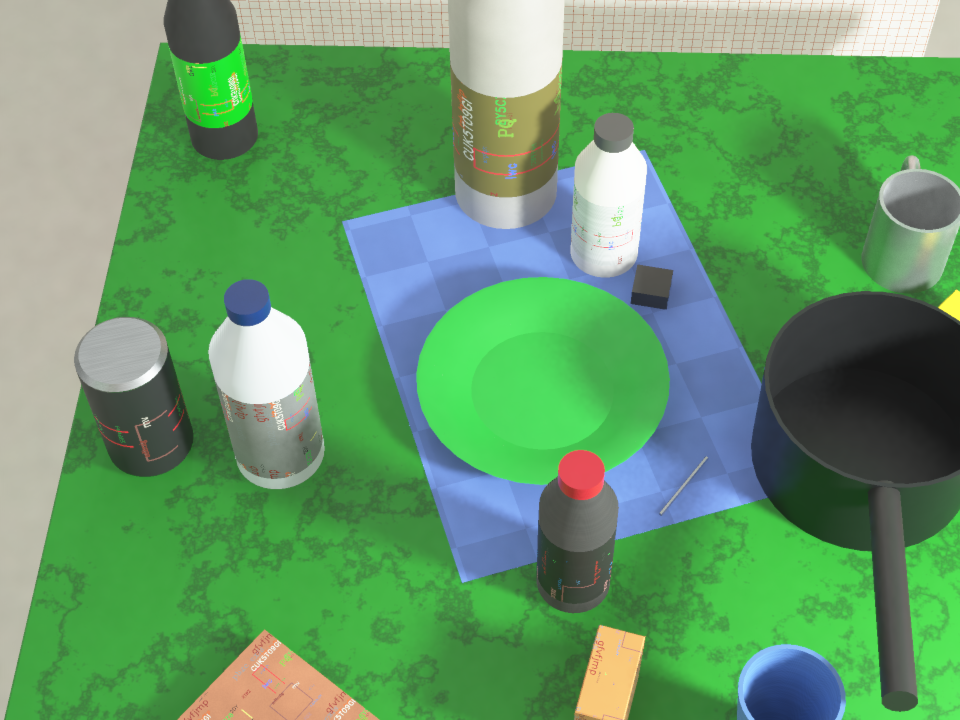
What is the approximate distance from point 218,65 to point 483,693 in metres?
0.561

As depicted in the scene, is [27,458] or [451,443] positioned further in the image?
[27,458]

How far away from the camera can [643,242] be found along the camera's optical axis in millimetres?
1316

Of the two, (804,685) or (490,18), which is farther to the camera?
(490,18)

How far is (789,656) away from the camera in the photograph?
3.286ft

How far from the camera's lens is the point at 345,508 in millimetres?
1170

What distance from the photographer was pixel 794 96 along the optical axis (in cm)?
141.4

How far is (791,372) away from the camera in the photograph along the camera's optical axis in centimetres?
121.2

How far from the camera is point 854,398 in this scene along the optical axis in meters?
1.216

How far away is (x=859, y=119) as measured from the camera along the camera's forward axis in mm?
1396

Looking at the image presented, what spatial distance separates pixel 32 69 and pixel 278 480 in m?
1.598

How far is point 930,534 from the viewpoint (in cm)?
114.3

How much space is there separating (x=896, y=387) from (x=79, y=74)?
1.711m

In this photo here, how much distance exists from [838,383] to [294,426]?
1.402ft

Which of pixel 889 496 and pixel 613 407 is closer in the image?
pixel 889 496

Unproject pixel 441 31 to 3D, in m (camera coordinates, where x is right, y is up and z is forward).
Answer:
(-0.041, 0.348, 1.659)

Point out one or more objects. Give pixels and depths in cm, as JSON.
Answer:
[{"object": "block", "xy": [651, 287], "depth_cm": 126.7}, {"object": "pot", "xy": [868, 424], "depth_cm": 120.2}]

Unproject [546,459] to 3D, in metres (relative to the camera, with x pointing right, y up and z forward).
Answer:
(0.050, -0.075, 1.182)
